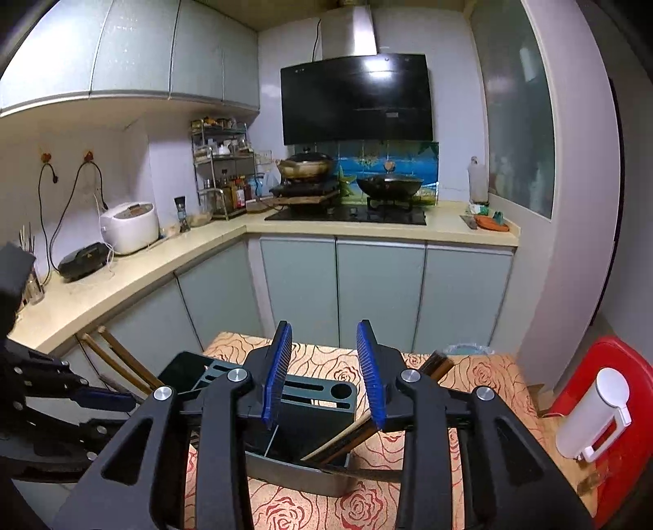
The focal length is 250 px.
The spot at (x=282, y=436) is it farther from camera than the white rice cooker @ (x=131, y=226)? -> no
is the spot at (x=297, y=480) nearer to camera compared to the spot at (x=302, y=73) -> yes
Is it the case that the spot at (x=178, y=259) is closer to the camera than the spot at (x=265, y=161)? -> yes
distance camera the spot at (x=419, y=114) -> 105.7 centimetres
In this photo, does the spot at (x=459, y=397) lie less than 4 centimetres from the point the shot was taken from? -> no
